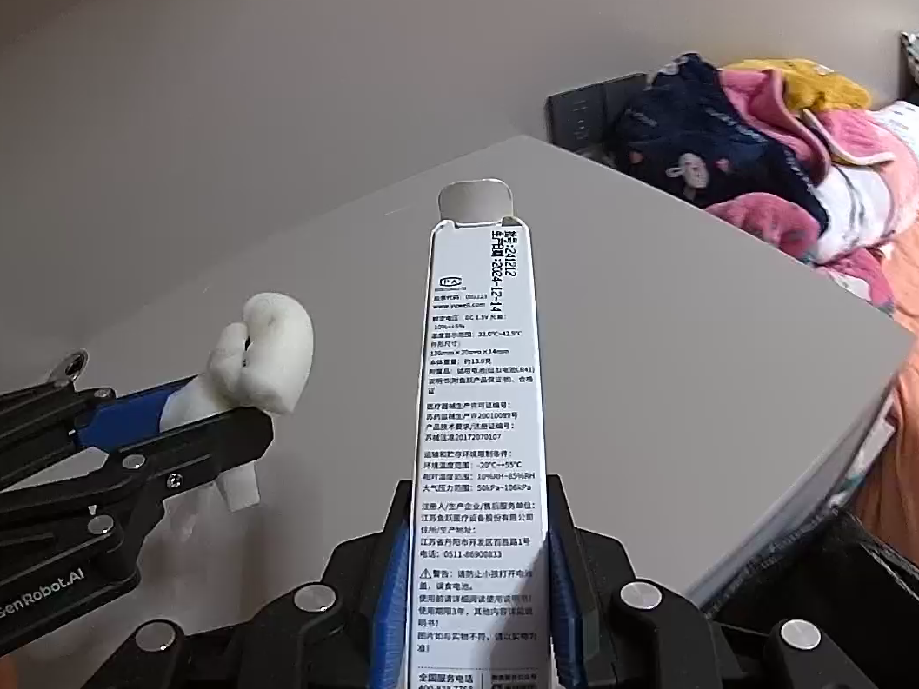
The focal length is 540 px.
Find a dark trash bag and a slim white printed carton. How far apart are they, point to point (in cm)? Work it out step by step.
Dark trash bag: pixel (869, 648), depth ≈ 27.1 cm
Slim white printed carton: pixel (482, 474), depth ≈ 10.6 cm
Difference in the image plane ≈ 34.1 cm
Depth difference = 27.1 - 10.6 = 16.5 cm
Straight-line distance = √(difference in the image plane² + depth difference²) = √(34.1² + 16.5²) = 37.9 cm
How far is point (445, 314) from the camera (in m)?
0.128
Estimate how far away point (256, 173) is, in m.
0.475
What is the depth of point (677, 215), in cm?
42.4
